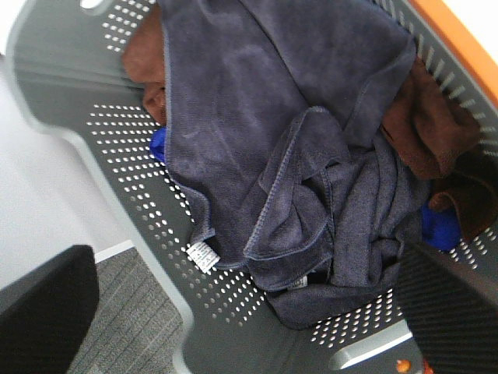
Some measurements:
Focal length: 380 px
### What's the distance from the claw tips to the blue cloth at pixel (441, 233)?
roughly 24.8 centimeters

### How far would the fingers have to move in a straight line to touch the small white tag at pixel (205, 257)?
22.8 centimeters away.

### Aligning with the grey basket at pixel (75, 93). Lateral correction? Vertical correction?
It needs 16.1 centimeters left and 1.0 centimeters up.

